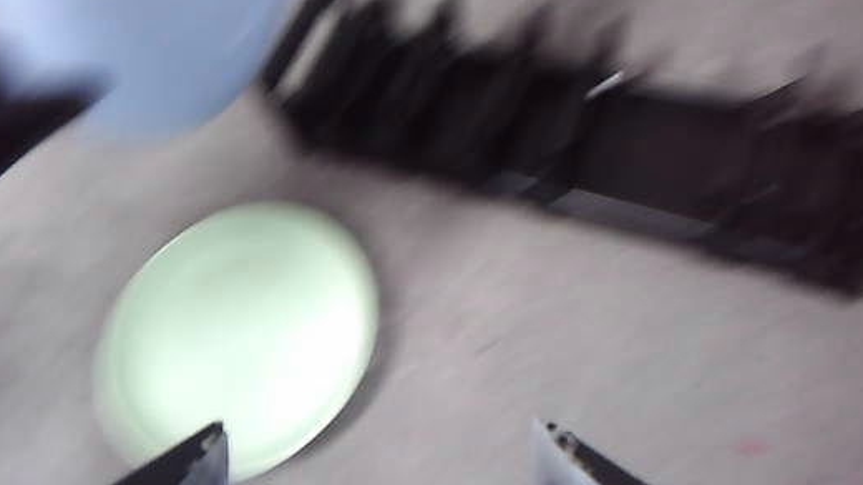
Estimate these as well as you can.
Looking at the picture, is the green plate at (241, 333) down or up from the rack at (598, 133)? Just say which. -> Down.
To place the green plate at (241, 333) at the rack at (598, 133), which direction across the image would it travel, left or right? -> Right.
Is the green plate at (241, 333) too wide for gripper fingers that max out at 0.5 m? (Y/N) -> N.
